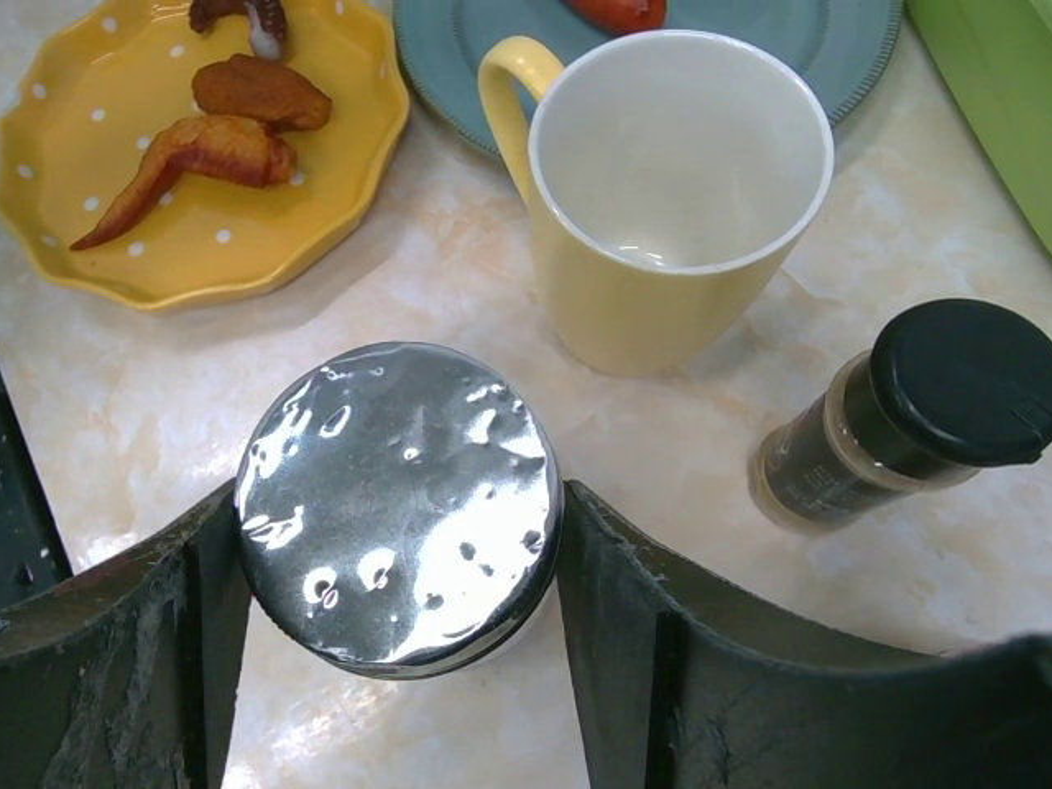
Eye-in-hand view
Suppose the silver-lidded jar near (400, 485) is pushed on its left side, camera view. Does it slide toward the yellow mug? yes
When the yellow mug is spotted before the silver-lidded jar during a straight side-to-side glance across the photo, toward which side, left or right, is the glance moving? left
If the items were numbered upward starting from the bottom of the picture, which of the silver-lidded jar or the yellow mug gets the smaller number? the silver-lidded jar
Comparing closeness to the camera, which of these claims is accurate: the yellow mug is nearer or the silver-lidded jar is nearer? the silver-lidded jar is nearer
